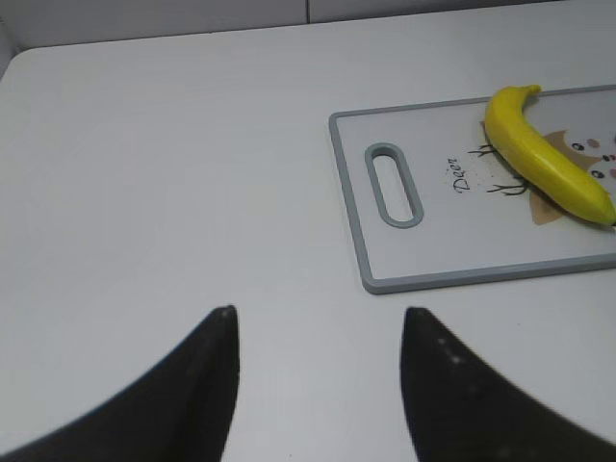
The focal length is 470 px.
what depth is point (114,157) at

19.3 inches

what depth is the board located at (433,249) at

15.6 inches

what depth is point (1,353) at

14.1 inches

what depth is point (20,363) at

13.9 inches

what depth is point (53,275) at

15.7 inches

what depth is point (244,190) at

17.8 inches

